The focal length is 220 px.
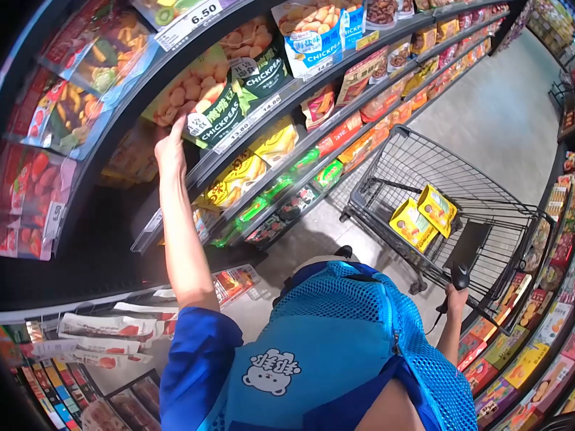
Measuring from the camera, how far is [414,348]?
0.702 ft

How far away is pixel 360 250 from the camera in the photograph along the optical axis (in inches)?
53.49

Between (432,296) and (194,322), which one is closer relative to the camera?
(194,322)

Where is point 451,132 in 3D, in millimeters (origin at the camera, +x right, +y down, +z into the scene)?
(1242, -636, 1248)

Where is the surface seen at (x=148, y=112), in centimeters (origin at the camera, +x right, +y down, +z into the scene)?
(-23.8, -17.0, 28.6)

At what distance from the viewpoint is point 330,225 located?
1407mm

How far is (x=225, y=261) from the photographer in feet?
3.98

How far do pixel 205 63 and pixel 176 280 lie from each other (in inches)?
14.69

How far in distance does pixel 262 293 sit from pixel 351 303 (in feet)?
4.16

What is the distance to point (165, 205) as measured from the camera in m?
0.35

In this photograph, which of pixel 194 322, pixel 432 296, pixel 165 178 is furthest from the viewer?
pixel 432 296

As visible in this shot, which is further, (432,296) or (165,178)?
(432,296)

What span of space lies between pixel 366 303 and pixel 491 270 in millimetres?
710

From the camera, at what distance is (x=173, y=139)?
33.1cm

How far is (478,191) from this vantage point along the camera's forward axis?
647mm

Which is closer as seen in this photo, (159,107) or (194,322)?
(194,322)

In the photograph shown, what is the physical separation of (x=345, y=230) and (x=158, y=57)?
4.401 feet

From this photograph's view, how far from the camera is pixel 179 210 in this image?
356 millimetres

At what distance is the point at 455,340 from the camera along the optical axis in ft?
1.17

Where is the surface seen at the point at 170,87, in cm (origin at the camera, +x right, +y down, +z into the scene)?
(-19.9, -20.8, 28.2)

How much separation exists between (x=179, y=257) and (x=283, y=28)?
455 mm

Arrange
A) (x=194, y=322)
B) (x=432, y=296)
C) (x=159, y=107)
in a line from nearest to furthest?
(x=194, y=322)
(x=159, y=107)
(x=432, y=296)

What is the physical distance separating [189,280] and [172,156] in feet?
0.70
